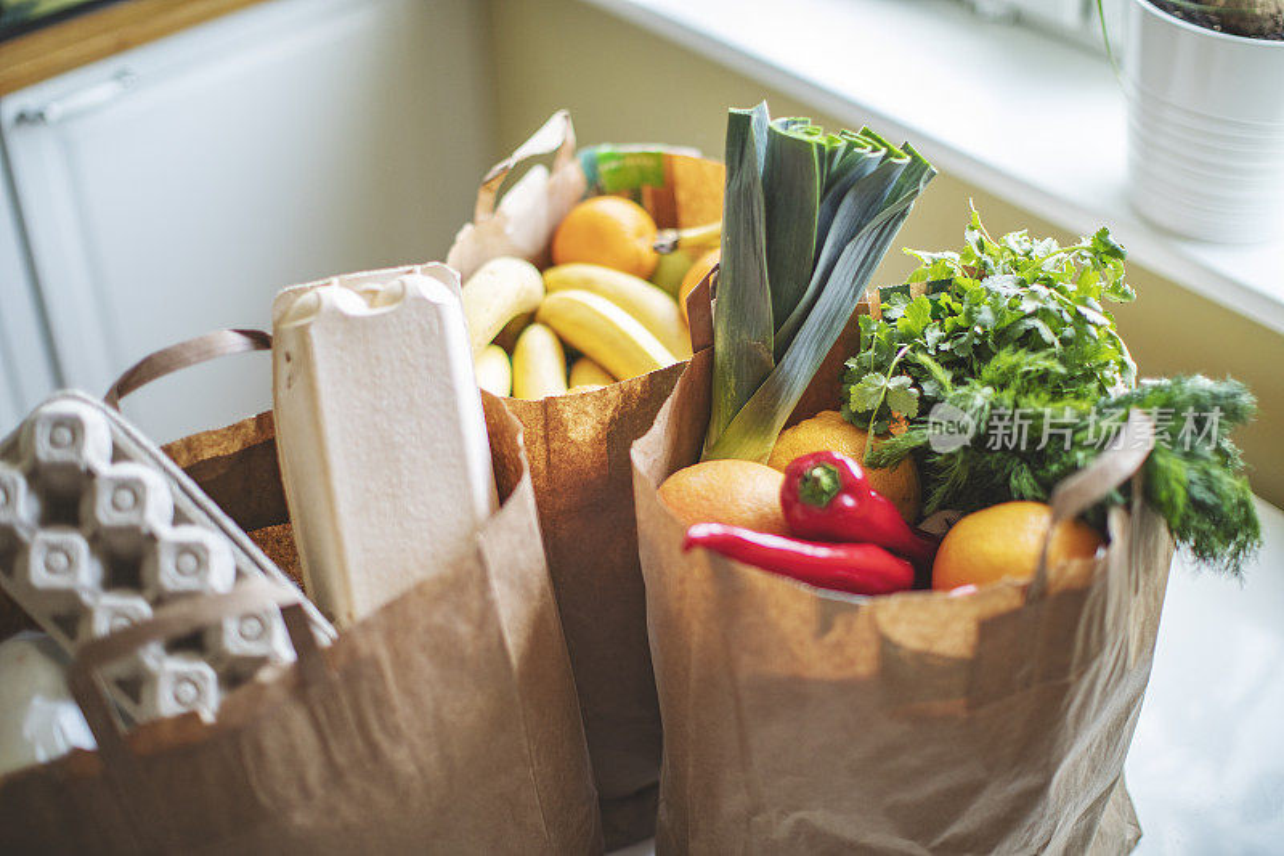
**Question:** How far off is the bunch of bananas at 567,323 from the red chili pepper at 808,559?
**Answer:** 12.9 inches.

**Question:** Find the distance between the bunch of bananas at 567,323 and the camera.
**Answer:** 43.0 inches.

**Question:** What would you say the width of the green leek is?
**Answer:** 3.2 inches.

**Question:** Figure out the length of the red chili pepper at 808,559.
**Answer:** 4.3 inches.

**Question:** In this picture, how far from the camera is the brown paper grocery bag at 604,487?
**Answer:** 37.5 inches.

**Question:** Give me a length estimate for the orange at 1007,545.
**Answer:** 3.1 inches.

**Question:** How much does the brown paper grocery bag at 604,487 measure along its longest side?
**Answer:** 15.9 inches.

